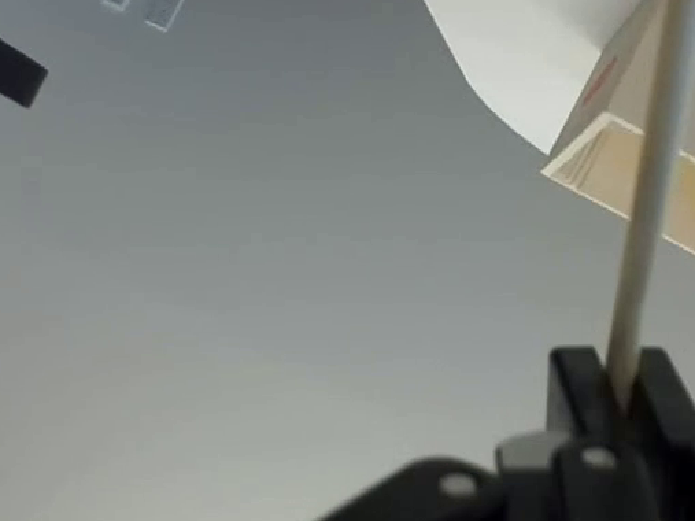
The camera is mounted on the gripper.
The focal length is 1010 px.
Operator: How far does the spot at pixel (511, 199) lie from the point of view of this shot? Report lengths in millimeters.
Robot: 2757
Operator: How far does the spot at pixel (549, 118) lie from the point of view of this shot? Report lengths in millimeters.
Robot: 607
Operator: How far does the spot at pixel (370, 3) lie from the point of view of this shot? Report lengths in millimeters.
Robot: 2977
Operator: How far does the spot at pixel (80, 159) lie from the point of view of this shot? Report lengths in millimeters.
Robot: 3060
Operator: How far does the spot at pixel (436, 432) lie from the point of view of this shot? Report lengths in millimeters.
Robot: 2672
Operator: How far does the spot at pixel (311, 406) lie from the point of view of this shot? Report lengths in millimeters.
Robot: 2761
